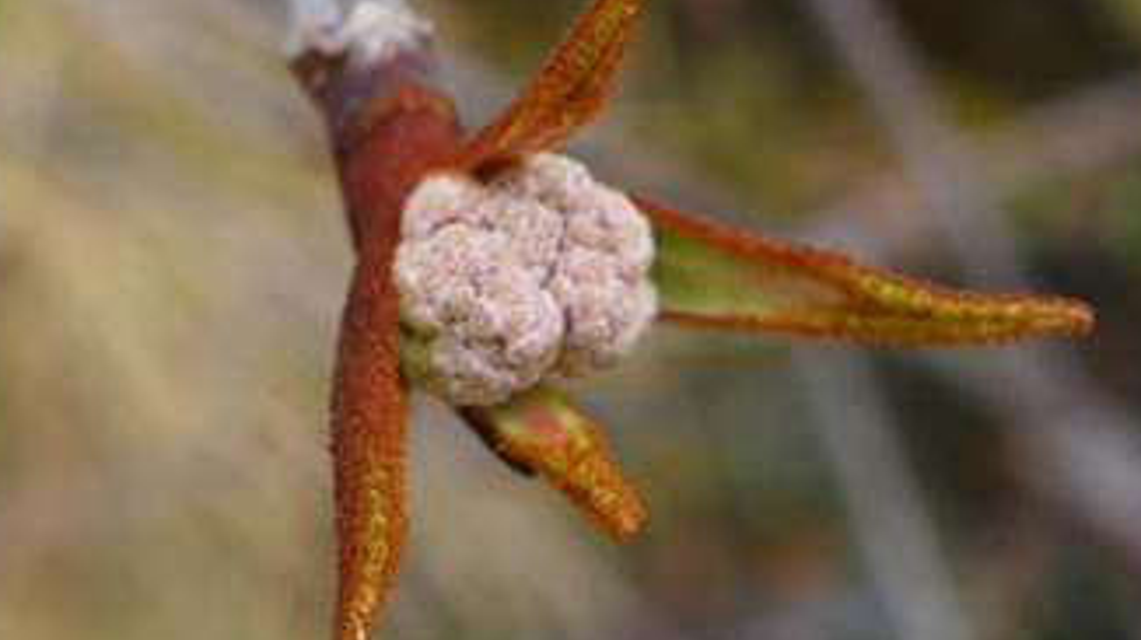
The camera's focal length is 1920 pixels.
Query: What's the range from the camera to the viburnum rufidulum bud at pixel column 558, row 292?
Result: Somewhere near 72 mm.
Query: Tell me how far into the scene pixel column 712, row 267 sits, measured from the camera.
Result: Approximately 78 mm.
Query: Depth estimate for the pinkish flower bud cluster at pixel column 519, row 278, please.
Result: That's 71 mm.
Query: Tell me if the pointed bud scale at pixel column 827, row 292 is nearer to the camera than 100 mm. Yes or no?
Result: yes
